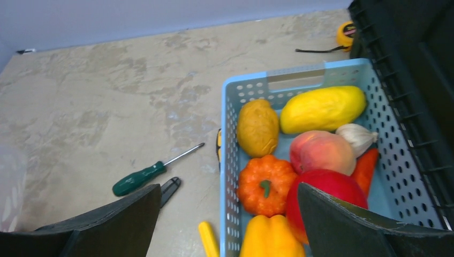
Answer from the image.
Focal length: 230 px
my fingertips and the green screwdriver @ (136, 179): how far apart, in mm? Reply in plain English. The fingertips are 262 mm from the green screwdriver.
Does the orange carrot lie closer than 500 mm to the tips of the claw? Yes.
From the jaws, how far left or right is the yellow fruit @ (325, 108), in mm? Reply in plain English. I'd say 134 mm to the right.
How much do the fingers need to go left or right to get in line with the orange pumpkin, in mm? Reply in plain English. It's 51 mm to the right.
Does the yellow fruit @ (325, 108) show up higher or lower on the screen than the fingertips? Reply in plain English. The yellow fruit @ (325, 108) is higher in the picture.
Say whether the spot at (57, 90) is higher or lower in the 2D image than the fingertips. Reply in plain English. In the 2D image, the spot at (57, 90) appears higher than the fingertips.
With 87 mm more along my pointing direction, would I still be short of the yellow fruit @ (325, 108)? Yes.
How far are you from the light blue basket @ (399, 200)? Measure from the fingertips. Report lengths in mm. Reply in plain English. About 236 mm.
